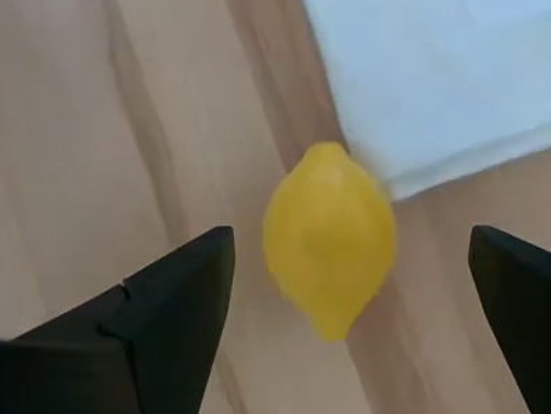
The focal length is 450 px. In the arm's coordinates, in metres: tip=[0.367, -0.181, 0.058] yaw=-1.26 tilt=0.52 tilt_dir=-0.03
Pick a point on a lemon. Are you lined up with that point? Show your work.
Lemon: pixel (330, 240)
Spot straight below the gripper: (326, 246)
Offset right in the picture ≈ 0.001 m
Offset up in the picture ≈ 0.002 m
Picture right, in the arm's axes = (cos(yaw), sin(yaw)) = (cos(-1.26), sin(-1.26)) = (0.306, -0.952)
Picture up, in the arm's axes = (-sin(yaw), cos(yaw)) = (0.952, 0.306)
Move = offset right · picture right + offset up · picture up = 0.001 · (0.306, -0.952) + 0.002 · (0.952, 0.306) = (0.002, 0.000) m
Goal = tip + move = (0.367, -0.181) + (0.002, 0.000) = (0.369, -0.181) m
Distance to move = √(0.002² + 0.000²) = 0.002 m
Lined up (within 0.02 m)? 0.002 < 0.02, so yes
